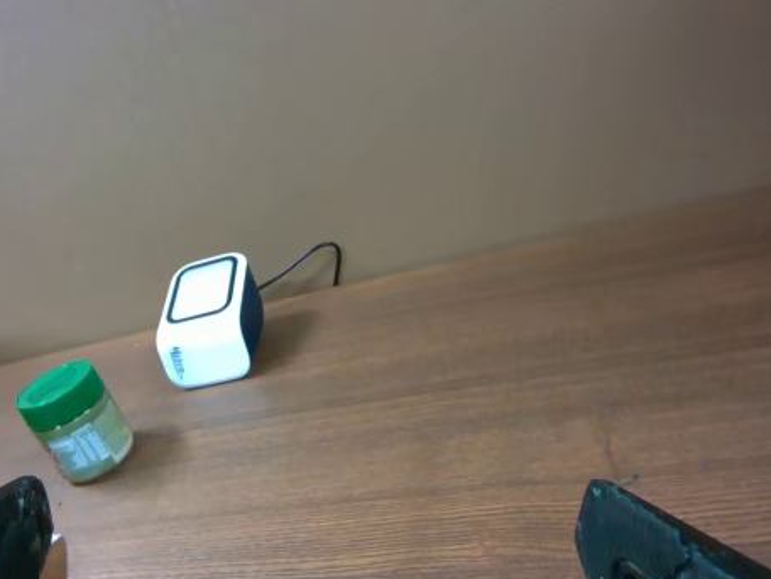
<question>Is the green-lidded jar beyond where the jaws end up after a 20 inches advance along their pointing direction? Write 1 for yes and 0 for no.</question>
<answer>0</answer>
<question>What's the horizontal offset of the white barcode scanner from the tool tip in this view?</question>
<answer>Left: 3.9 inches</answer>
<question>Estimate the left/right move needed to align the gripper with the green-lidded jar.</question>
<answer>Left: 7.6 inches</answer>
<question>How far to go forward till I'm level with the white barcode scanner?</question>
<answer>15.7 inches</answer>
